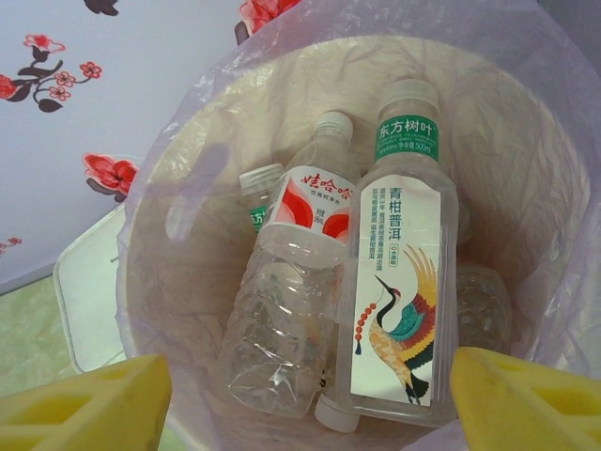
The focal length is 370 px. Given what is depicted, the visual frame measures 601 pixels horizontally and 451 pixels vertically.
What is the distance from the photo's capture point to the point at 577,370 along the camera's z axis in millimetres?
148

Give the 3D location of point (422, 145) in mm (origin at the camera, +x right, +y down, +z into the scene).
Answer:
(72, -49, 220)

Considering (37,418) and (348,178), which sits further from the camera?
(348,178)

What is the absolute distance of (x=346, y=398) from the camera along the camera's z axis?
0.577 ft

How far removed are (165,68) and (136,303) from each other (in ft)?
1.020

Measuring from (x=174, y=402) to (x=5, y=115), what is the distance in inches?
17.18

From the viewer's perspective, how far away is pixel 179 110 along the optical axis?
0.266m

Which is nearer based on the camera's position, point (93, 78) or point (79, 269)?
point (93, 78)

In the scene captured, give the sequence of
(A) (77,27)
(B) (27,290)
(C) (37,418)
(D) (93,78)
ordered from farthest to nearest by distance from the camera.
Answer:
(B) (27,290), (D) (93,78), (A) (77,27), (C) (37,418)

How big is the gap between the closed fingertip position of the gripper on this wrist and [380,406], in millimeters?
95

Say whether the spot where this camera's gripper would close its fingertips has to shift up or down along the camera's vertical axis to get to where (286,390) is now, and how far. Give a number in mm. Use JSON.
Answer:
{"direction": "down", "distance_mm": 60}

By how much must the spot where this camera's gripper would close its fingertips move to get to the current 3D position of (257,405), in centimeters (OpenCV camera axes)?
(-2.8, 6.8, 11.8)

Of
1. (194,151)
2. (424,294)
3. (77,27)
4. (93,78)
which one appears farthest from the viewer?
(93,78)

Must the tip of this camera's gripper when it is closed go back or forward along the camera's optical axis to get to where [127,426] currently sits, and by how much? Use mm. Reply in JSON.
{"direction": "back", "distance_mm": 19}

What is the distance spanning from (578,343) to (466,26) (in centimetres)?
17.2

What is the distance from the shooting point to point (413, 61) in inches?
9.36

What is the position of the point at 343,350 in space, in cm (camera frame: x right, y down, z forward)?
(2.1, 6.4, 18.7)

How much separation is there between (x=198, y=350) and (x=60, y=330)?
1.769ft

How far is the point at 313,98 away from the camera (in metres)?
0.272

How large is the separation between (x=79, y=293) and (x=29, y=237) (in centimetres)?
21.5

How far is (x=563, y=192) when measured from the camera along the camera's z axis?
0.613ft

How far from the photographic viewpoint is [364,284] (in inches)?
7.59

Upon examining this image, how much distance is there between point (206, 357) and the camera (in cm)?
23.1

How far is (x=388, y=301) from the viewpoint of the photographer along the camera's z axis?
0.185m

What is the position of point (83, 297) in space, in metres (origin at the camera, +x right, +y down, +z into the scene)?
(-0.312, 0.101, 0.514)

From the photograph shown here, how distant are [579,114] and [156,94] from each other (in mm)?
432
